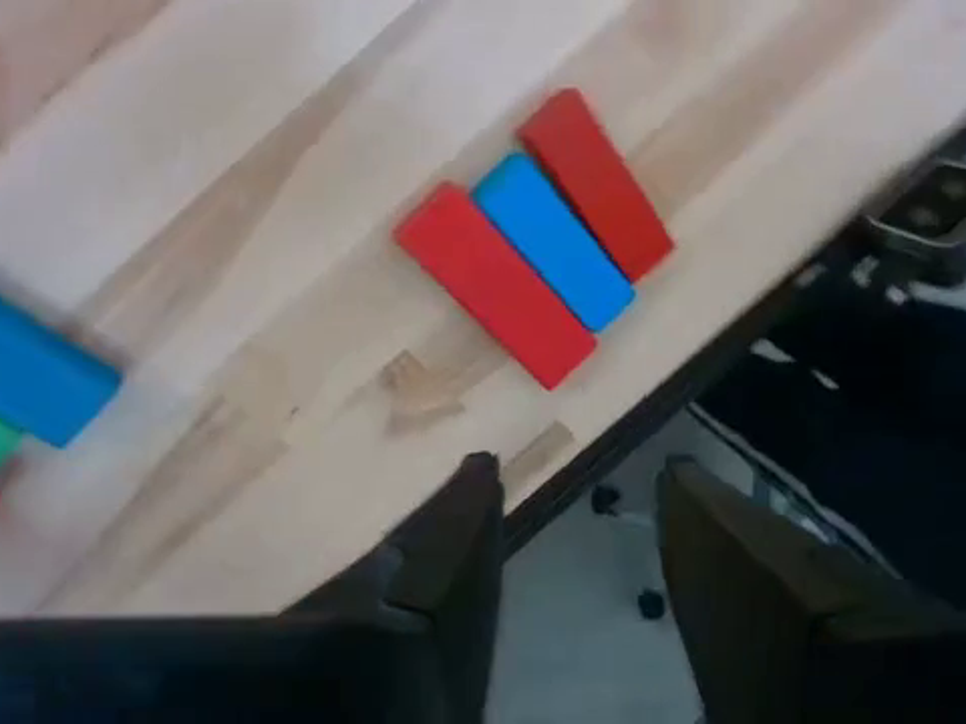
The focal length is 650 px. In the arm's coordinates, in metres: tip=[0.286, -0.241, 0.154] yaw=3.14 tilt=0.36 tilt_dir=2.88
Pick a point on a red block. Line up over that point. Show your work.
Red block: at (447, 234)
Where the gripper would land: (414, 261)
Offset right in the image ≈ 0.012 m
Offset up in the image ≈ 0.009 m
Image right, in the arm's axes = (cos(yaw), sin(yaw)) = (cos(3.14), sin(3.14)) = (-1.000, 0.002)
Image up, in the arm's axes = (-sin(yaw), cos(yaw)) = (-0.002, -1.000)
Move = offset right × image right + offset up × image up = 0.012 × (-1.000, 0.002) + 0.009 × (-0.002, -1.000) = (-0.012, -0.009) m
New position = tip + move = (0.286, -0.241) + (-0.012, -0.009) = (0.274, -0.250) m
Distance to move = √((-0.012)² + (-0.009)²) = 0.015 m
Lined up before the move (within 0.02 m)? 0.015 < 0.02, so yes
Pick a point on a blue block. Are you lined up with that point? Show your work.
Blue block: at (514, 194)
Where the gripper would land: (414, 261)
Offset right in the image ≈ 0.037 m
Offset up in the image ≈ 0.021 m
Image right, in the arm's axes = (cos(yaw), sin(yaw)) = (cos(3.14), sin(3.14)) = (-1.000, 0.002)
Image up, in the arm's axes = (-sin(yaw), cos(yaw)) = (-0.002, -1.000)
Move = offset right × image right + offset up × image up = 0.037 × (-1.000, 0.002) + 0.021 × (-0.002, -1.000) = (-0.037, -0.021) m
New position = tip + move = (0.286, -0.241) + (-0.037, -0.021) = (0.249, -0.262) m
Distance to move = √((-0.037)² + (-0.021)²) = 0.043 m
Lined up (within 0.02 m)? 0.043 ≥ 0.02, so no
